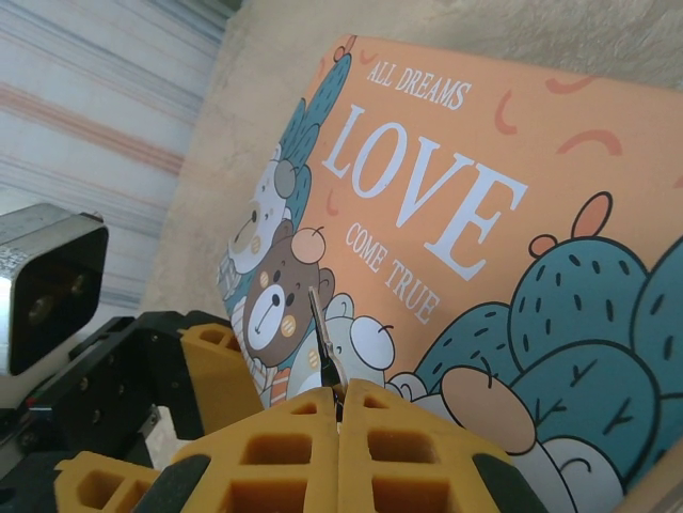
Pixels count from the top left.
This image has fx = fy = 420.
<question>In terms of distance from the camera, does the spot at pixel 288,216 exceed the spot at pixel 215,483? Answer yes or no.</question>
<answer>yes</answer>
<question>What's the distance between the spot at pixel 426,429 and the spot at pixel 19,162?</question>
<answer>26.7 inches</answer>
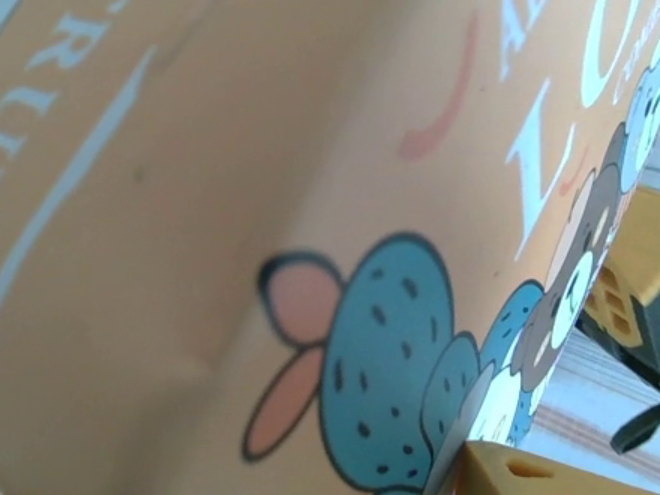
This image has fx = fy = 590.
<question>In terms of distance from the camera, does the spot at pixel 504,485 exceed the spot at pixel 95,348? Answer yes or no.</question>
<answer>yes</answer>
<question>What's the distance between the spot at pixel 543,452 and the spot at pixel 504,485?</question>
<answer>30.5 inches</answer>
